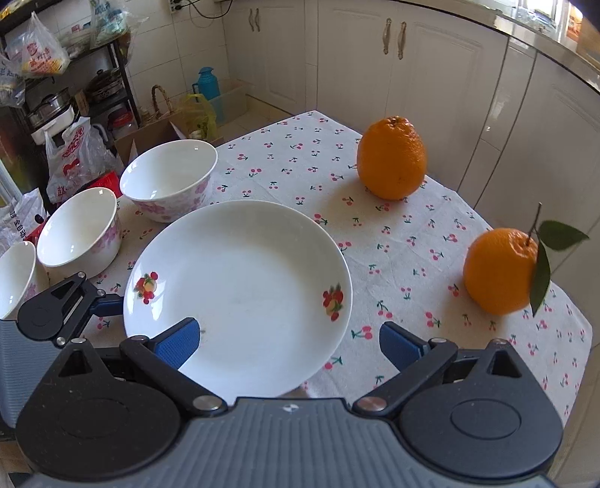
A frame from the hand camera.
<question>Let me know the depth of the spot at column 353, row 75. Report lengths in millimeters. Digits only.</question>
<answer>907</answer>
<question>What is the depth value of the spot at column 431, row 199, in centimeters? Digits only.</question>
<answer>31</answer>
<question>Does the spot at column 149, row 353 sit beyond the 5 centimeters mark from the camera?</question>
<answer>yes</answer>
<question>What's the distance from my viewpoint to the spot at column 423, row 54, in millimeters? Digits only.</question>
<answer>631</answer>
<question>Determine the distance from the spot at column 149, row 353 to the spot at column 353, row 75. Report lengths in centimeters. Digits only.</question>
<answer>115</answer>
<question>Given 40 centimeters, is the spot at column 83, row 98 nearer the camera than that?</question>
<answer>no</answer>
